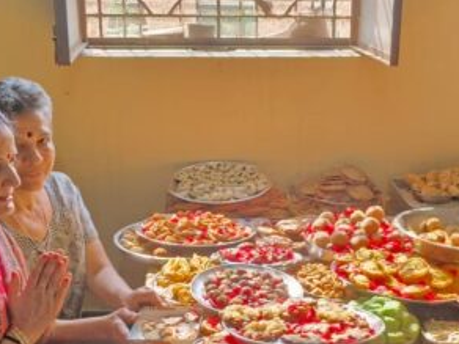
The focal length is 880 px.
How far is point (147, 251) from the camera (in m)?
4.15
